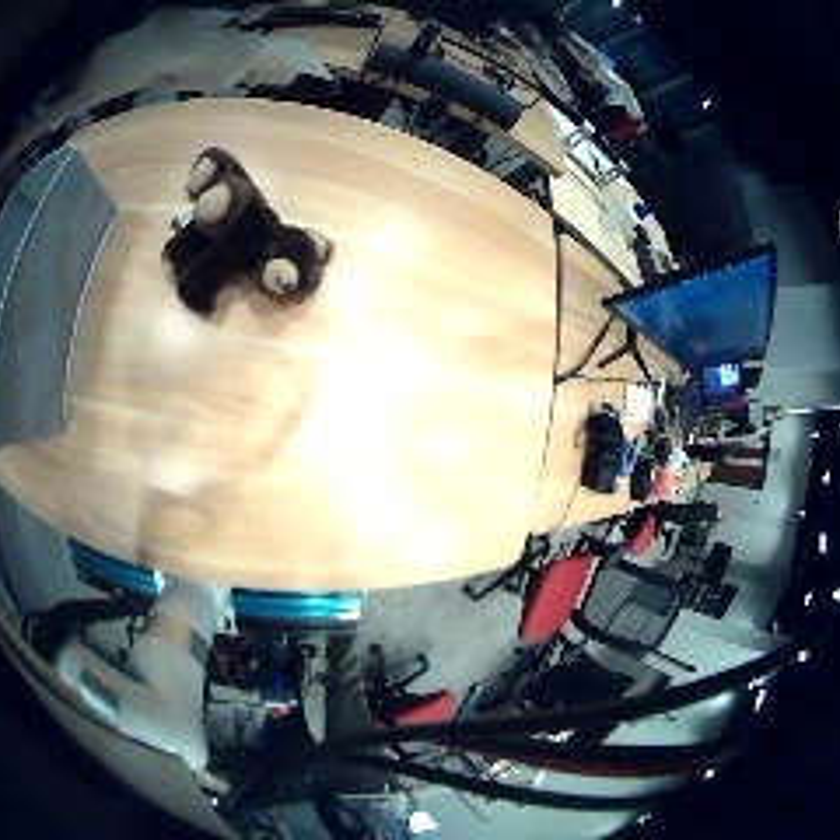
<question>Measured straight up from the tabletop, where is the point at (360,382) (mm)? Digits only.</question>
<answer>0</answer>
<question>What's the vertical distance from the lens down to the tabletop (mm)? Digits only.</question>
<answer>323</answer>
